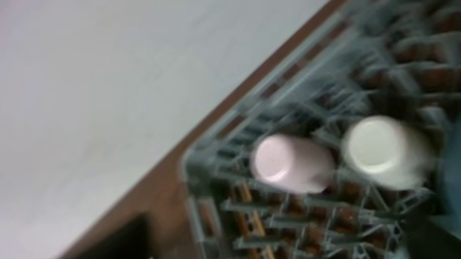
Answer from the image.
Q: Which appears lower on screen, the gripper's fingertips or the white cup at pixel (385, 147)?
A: In the photo, the gripper's fingertips appear lower than the white cup at pixel (385, 147).
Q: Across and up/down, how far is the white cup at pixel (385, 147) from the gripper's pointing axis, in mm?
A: Shift 103 mm right and 70 mm down.
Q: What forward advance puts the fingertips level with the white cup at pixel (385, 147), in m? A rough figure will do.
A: About 0.18 m along the axis.
